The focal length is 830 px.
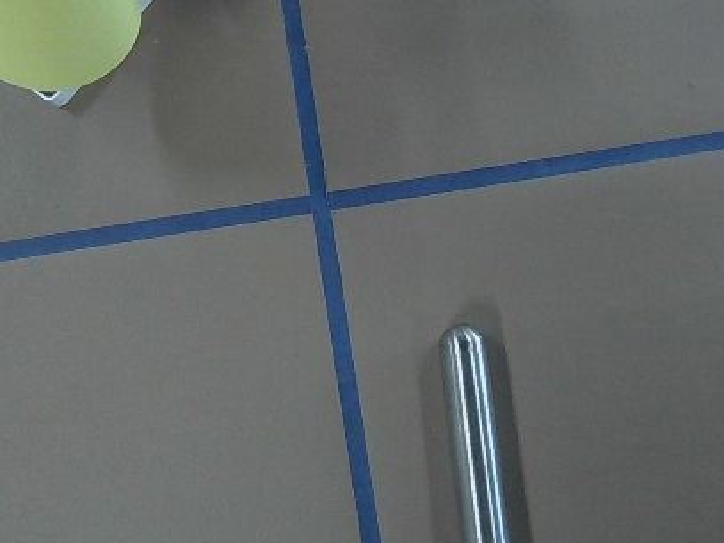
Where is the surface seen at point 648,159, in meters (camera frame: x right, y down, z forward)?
(0.152, -0.059, 0.430)

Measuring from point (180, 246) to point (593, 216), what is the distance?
217mm

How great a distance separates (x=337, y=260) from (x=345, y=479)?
11.2 centimetres

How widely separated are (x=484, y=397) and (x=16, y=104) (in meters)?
0.288

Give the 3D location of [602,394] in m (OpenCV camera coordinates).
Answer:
(0.124, 0.063, 0.426)

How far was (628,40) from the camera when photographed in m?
0.432

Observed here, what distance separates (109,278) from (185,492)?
0.116 m

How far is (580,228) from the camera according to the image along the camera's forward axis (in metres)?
0.429

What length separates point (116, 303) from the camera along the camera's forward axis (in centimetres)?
43.6

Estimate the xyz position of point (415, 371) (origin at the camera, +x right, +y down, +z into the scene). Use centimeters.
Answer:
(2.8, 5.1, 43.0)

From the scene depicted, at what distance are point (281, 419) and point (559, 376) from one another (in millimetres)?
145

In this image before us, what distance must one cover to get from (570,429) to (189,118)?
0.257 meters

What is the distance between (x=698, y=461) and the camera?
0.423 m

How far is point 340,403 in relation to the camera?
0.431 m

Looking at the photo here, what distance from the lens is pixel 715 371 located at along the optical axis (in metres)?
0.424

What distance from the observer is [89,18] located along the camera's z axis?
32.6cm

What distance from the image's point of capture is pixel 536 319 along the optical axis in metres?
0.429

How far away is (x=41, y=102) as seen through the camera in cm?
44.2
